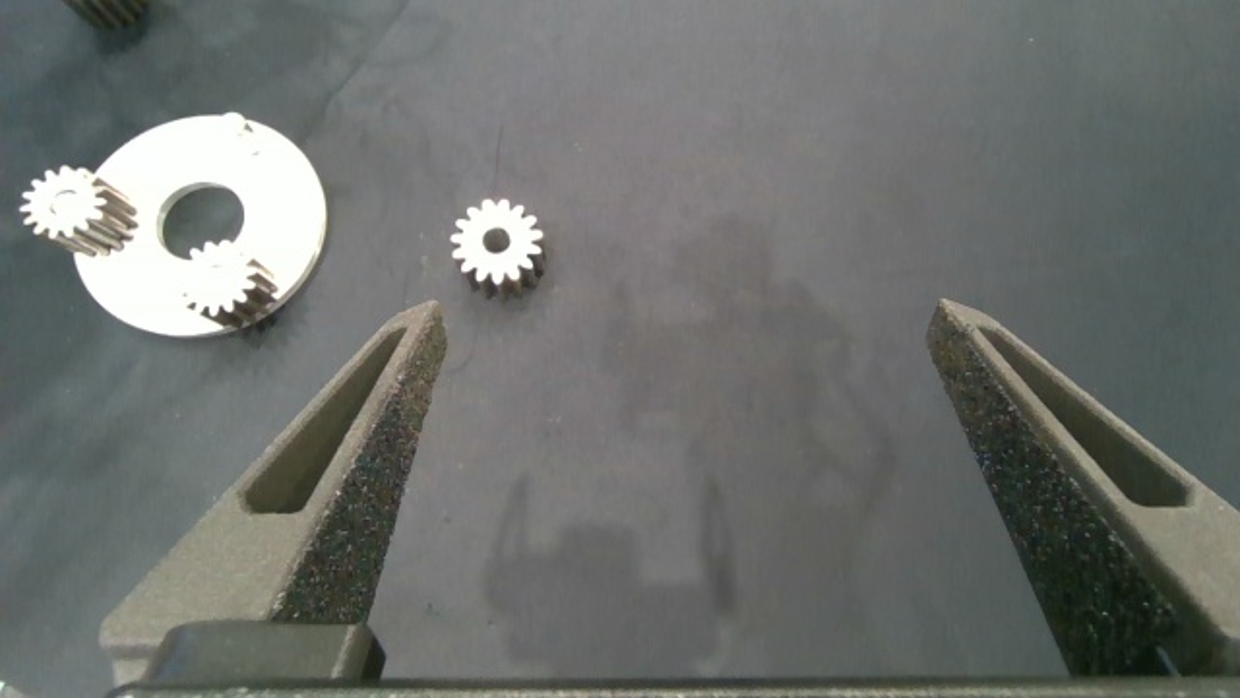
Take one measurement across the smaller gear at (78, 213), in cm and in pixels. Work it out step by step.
Real span ≈ 4.2 cm
Opposite edges: (62, 246), (96, 177)
Span in pixels = √((96 − 62)² + (246 − 177)²) = 77 px
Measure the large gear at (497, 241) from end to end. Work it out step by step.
Real span ≈ 5.2 cm
Opposite edges: (494, 201), (501, 292)
Span in pixels = √((501 − 494)² + (292 − 201)²) = 91 px
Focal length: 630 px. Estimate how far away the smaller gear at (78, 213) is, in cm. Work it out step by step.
Depth = focal length × real span / span in pixels = 630 × 4.2 / 77 = 34.4 cm
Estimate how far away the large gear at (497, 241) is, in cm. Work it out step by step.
Depth = focal length × real span / span in pixels = 630 × 5.2 / 91 = 36.0 cm
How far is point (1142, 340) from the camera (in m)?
0.39
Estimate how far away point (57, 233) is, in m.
0.33
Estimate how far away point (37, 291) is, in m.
0.36
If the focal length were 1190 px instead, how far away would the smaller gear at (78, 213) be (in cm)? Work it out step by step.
Depth = focal length × real span / span in pixels = 1190 × 4.2 / 77 = 64.9 cm
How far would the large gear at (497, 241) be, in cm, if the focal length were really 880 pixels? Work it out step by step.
Depth = focal length × real span / span in pixels = 880 × 5.2 / 91 = 50.3 cm
